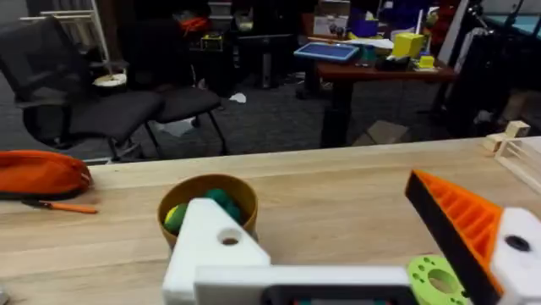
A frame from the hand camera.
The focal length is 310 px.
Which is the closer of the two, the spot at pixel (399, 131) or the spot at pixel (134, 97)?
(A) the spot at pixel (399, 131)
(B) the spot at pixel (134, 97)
B
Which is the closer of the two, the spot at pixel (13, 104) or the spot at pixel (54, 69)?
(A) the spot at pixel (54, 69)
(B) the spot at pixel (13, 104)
A
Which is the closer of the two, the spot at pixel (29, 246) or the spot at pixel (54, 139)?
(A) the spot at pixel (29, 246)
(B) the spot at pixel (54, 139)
A
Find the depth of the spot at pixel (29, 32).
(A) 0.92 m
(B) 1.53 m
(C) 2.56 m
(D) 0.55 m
B
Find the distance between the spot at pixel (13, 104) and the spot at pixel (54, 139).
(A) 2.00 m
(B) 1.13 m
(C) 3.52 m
A
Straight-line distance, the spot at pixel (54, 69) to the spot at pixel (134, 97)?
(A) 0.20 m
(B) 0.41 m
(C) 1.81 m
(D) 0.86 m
B
